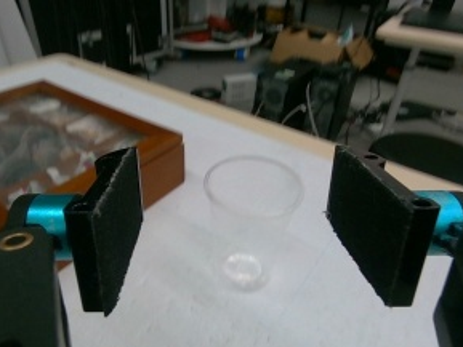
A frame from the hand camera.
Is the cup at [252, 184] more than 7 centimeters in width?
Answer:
no
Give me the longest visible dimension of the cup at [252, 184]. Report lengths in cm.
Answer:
roughly 9.9 centimeters
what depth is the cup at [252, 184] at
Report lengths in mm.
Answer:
roughly 280 millimeters
